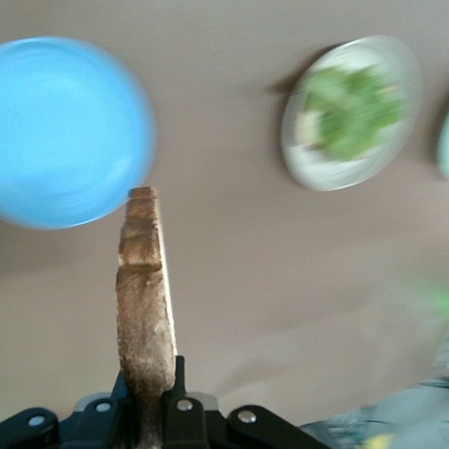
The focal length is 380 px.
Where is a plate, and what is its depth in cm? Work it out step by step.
Pixel: (46, 126)
Edge pixels: (46, 37), (46, 228)
Size in pixels = 228 − 37 = 191 px
Physical size ≈ 20.0 cm
Distance = focal length × physical size / size in pixels = 380 × 20.0 / 191 = 39.8 cm
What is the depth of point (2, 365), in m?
0.526
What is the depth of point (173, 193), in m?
0.493
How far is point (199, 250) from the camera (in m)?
0.549
